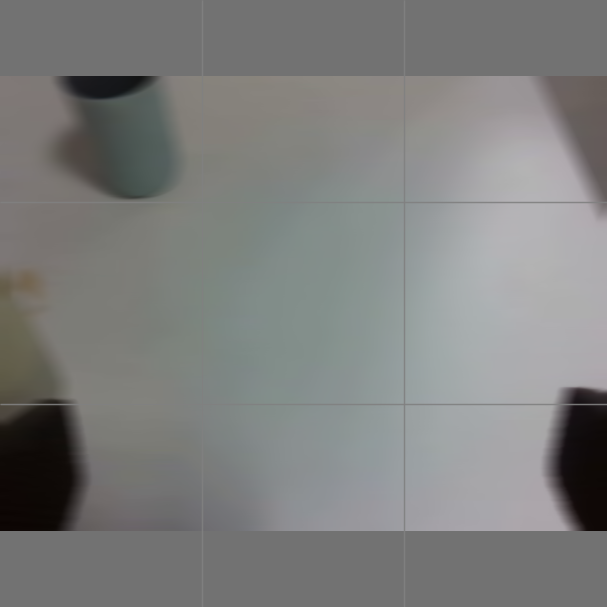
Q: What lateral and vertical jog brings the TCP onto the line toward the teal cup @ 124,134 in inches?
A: 5 left, 1 up
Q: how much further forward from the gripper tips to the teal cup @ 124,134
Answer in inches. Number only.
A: 13
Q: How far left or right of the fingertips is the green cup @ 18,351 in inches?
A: 6 left
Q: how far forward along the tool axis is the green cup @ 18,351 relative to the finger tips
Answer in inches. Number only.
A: 7
